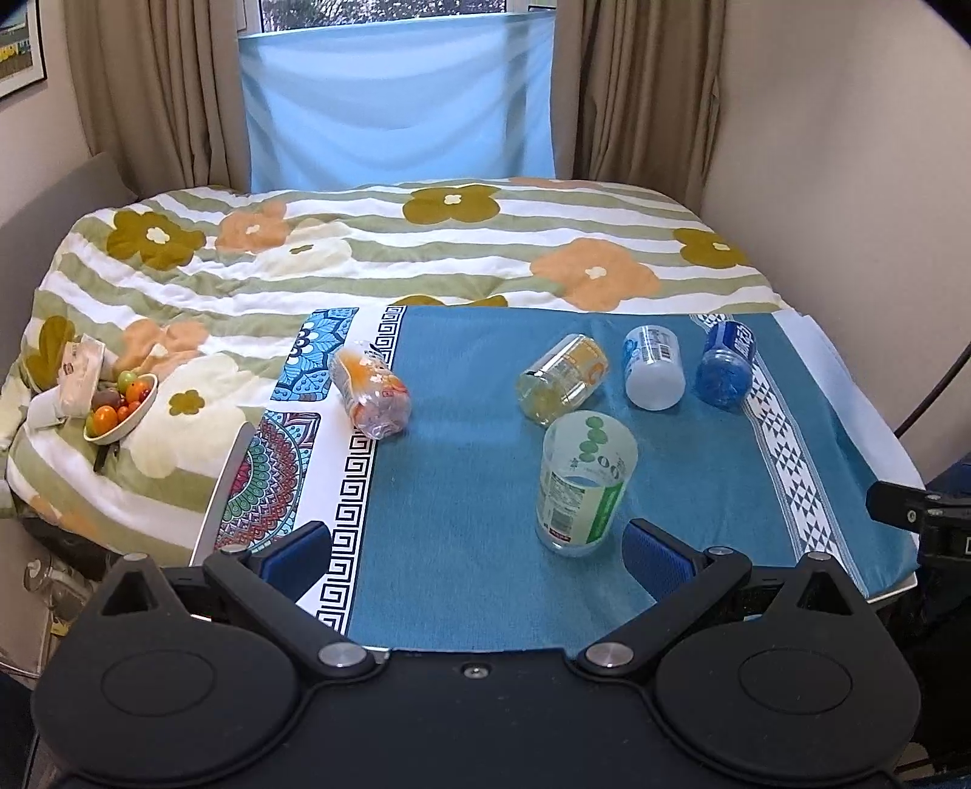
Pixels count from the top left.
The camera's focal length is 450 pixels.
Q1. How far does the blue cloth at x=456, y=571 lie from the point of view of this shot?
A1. Approximately 34.7 centimeters.

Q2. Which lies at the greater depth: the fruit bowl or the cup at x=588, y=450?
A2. The fruit bowl is further.

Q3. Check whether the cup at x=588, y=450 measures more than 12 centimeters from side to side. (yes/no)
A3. No

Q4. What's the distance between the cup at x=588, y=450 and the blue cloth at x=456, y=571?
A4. Around 14.6 centimeters, point to point.

